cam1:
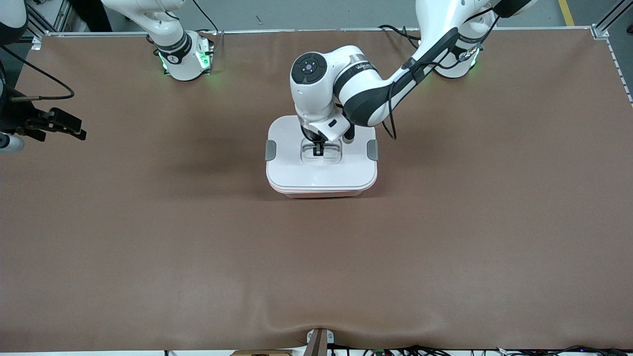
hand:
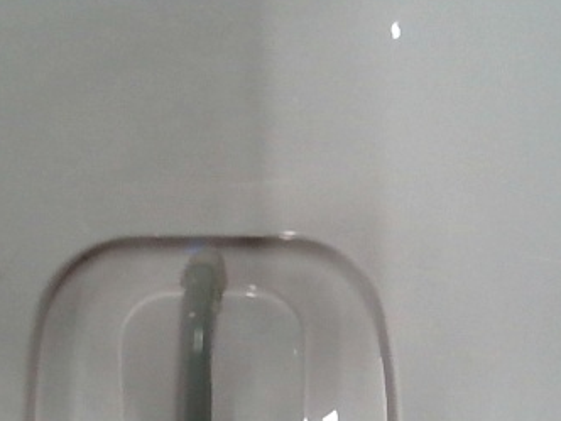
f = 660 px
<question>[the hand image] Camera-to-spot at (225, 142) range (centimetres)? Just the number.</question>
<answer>17.2</answer>
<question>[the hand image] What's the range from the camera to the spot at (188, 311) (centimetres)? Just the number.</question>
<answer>17.0</answer>
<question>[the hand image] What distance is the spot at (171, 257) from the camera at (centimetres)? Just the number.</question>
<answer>17.4</answer>
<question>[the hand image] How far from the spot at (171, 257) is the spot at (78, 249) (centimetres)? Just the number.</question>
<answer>2.5</answer>
